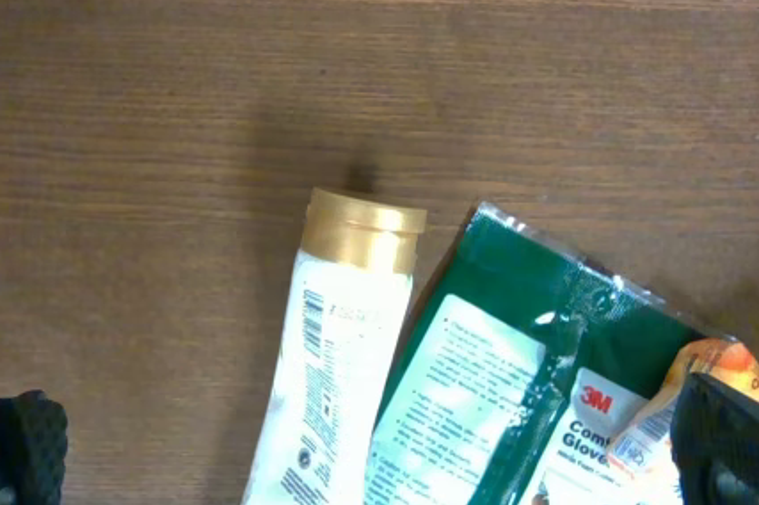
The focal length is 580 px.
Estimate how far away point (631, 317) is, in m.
0.266
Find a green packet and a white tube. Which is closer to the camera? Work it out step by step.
Green packet: at (534, 365), depth: about 26.1 cm
White tube: at (352, 280), depth: about 21.7 cm
Depths: 21.7 < 26.1
Closer: white tube
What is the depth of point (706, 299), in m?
0.272
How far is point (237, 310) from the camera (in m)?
0.268
